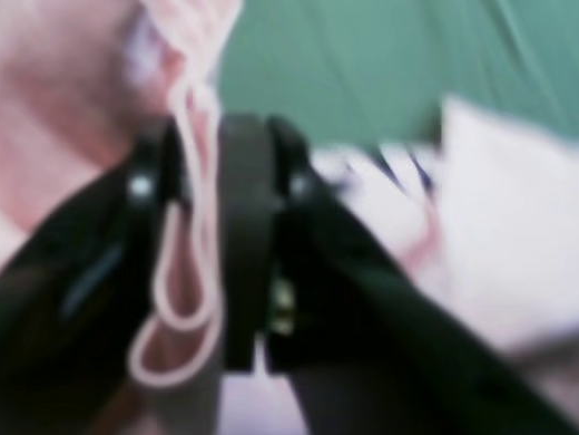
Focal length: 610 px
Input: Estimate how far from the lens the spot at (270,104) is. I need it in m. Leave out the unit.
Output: 0.237
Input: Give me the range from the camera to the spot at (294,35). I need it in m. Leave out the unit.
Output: 0.250
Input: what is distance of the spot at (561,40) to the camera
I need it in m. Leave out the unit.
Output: 0.338
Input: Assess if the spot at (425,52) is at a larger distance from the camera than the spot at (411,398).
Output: Yes
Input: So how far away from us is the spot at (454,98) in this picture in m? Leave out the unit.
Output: 0.289
